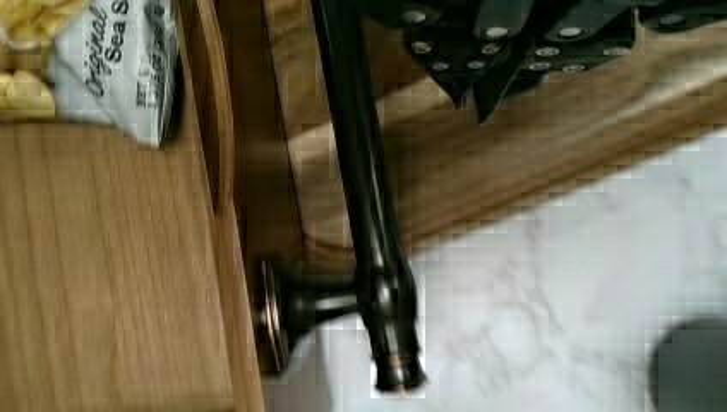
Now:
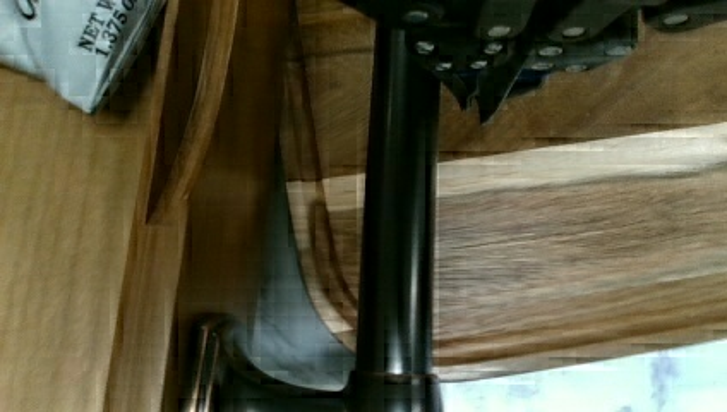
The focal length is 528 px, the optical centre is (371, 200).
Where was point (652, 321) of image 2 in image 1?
[509, 195]
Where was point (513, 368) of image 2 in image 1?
[418, 249]
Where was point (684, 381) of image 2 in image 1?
[548, 230]
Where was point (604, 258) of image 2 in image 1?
[469, 158]
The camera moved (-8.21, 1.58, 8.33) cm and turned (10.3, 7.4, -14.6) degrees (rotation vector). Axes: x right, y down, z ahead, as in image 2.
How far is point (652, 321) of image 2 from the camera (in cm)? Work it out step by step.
Match in image 1: (509, 195)
Lens distortion: small
Corrected for the turn = (509, 195) rotated by (-10.3, -7.4, 14.6) degrees = (425, 315)
Disparity in x = 425 - 652 = -227 px
Pixels from centre = 425 - 371 = 54 px
Depth = (focal length * move right - pixels from centre * move ahead) / disparity = (528 * (-8.21) - 54 * 8.33) / (-227) = (-4334.88 - 449.82) / (-227) = -4784.7 / (-227) = 21.1 cm
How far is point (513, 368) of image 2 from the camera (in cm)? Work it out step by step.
Match in image 1: (418, 249)
Lens distortion: small
Corrected for the turn = (418, 249) rotated by (-10.3, -7.4, 14.6) degrees = (324, 348)
Disparity in x = 324 - 513 = -189 px
Pixels from centre = 324 - 371 = -47 px
Depth = (focal length * move right - pixels from centre * move ahead) / disparity = (528 * (-8.21) - (-47) * 8.33) / (-189) = (-4334.88 - (-391.51)) / (-189) = -3943.37 / (-189) = 20.9 cm
